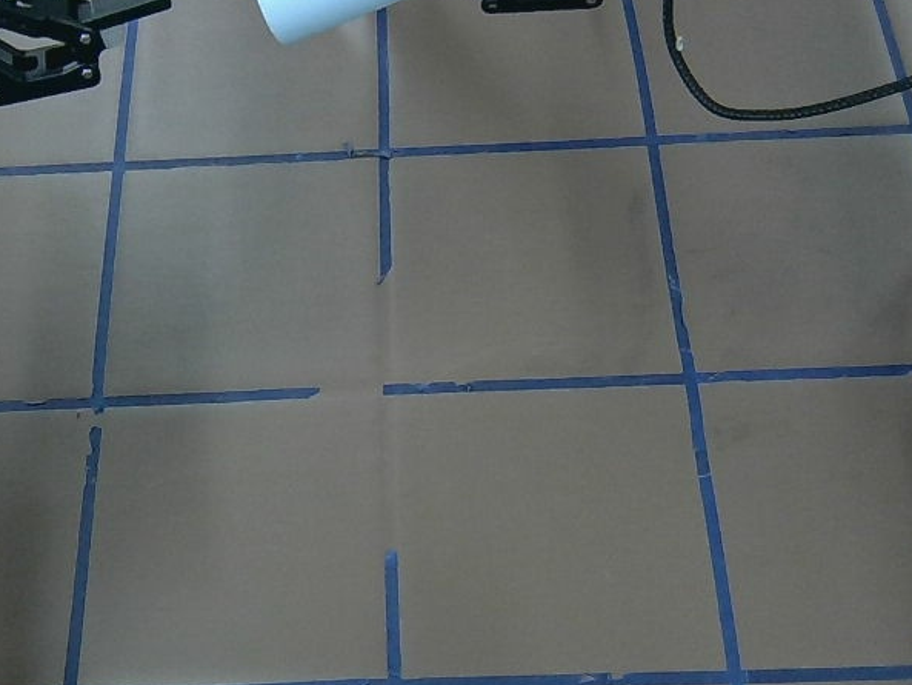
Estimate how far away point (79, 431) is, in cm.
88.7
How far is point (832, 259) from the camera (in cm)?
90.9
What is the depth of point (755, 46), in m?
1.007
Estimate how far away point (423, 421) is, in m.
0.869
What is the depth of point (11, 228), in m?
0.976
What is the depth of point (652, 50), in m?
1.019
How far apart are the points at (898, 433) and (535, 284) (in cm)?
30.9
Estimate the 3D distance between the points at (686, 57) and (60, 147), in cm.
58.6
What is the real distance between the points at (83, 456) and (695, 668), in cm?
50.1
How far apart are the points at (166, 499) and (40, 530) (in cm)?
10.2
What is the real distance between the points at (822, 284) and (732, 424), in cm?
15.4
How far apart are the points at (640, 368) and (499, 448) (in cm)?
13.5
